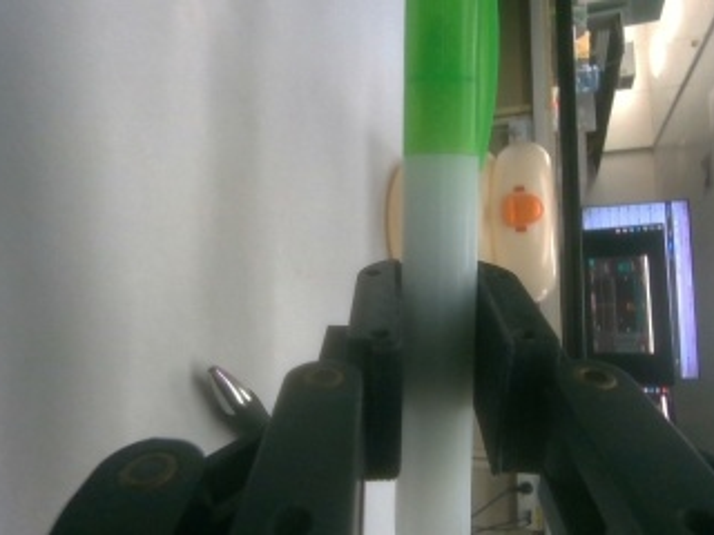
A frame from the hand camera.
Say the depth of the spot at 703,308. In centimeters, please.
405.0 centimeters.
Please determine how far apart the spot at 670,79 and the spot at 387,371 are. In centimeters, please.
523.1 centimeters.
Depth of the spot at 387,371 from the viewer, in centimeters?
7.4 centimeters.
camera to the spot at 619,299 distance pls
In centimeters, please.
193.1 centimeters.
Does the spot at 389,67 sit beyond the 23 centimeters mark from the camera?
Yes.
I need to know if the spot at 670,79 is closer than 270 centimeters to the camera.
No.
